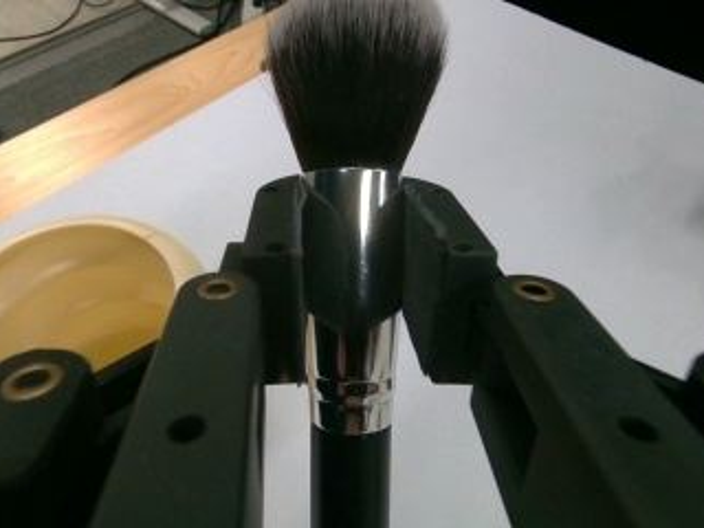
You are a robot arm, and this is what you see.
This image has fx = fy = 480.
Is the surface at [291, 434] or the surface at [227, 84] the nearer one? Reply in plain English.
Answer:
The surface at [291, 434] is the nearer one.
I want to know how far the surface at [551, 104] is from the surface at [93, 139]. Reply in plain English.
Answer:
It's about 0.397 m.
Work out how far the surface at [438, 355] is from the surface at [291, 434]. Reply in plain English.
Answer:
Straight line: 0.174 m.
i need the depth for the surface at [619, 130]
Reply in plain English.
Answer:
Roughly 0.425 m.
